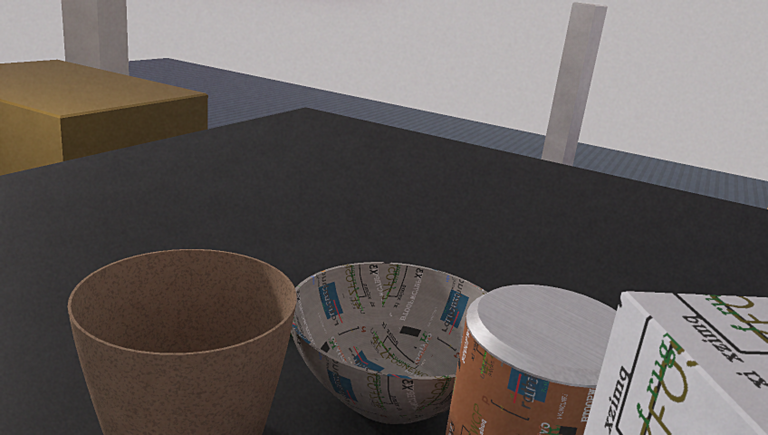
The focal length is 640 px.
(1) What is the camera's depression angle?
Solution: 21 deg
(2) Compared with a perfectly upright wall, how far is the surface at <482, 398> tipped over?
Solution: 0 deg
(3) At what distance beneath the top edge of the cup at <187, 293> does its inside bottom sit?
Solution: 8.6 centimetres
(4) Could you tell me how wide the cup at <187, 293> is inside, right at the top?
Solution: 9.7 centimetres
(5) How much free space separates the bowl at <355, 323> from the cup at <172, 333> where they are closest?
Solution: 0.9 centimetres
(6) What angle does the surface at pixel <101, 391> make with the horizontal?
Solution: 80 deg
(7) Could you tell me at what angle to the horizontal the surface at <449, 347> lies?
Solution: 50 deg
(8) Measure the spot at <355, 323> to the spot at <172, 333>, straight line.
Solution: 11.7 centimetres
